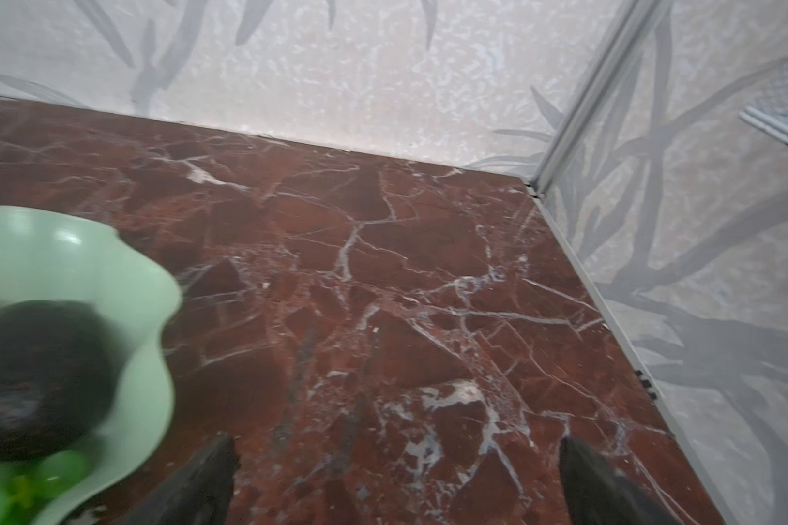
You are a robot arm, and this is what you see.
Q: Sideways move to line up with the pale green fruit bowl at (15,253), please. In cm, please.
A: 22 cm left
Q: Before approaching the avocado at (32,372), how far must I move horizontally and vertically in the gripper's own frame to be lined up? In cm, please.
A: 17 cm left, then 3 cm down
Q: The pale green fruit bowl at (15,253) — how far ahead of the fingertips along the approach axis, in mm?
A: Approximately 117 mm
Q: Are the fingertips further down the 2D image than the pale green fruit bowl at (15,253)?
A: Yes
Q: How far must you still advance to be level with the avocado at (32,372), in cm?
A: Approximately 6 cm
